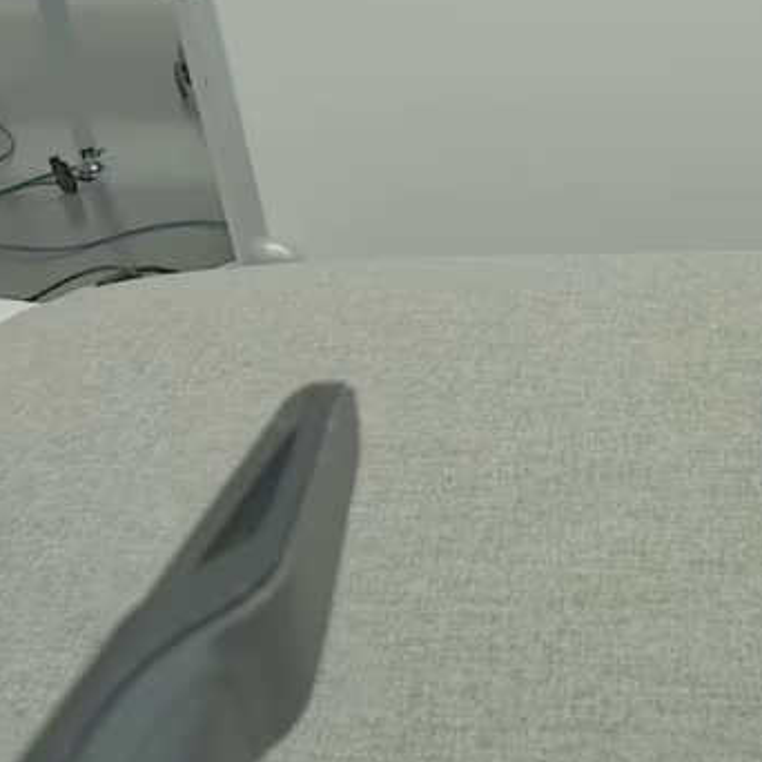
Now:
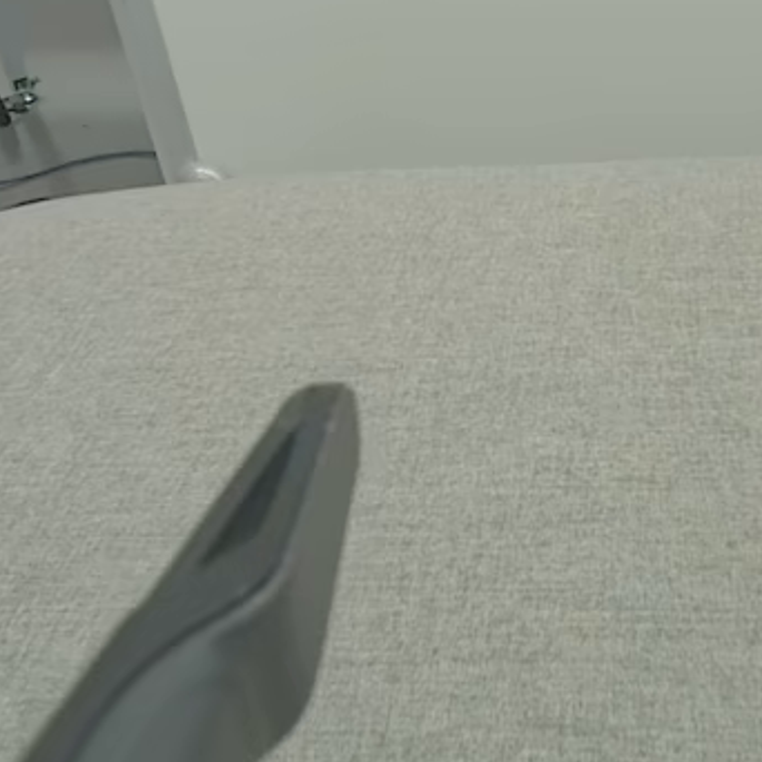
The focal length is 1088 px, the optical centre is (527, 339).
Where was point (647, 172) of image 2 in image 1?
[707, 265]
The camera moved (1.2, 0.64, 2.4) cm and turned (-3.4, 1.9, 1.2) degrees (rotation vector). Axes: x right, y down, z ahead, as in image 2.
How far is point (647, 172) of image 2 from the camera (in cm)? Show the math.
Match in image 1: (707, 265)
Lens distortion: small
Corrected for the turn = (707, 265) rotated by (3.4, -1.9, -1.2) degrees = (669, 197)
Shift in y = 197 - 172 = 25 px
Pixels from centre = 197 - 339 = -142 px
Depth = (focal length × move down - pixels from centre × move ahead) / shift = (1088 × 0.64 - (-142) × 2.4) / 25 = (696.32 - (-340.8)) / 25 = 1037.12 / 25 = 41.5 cm
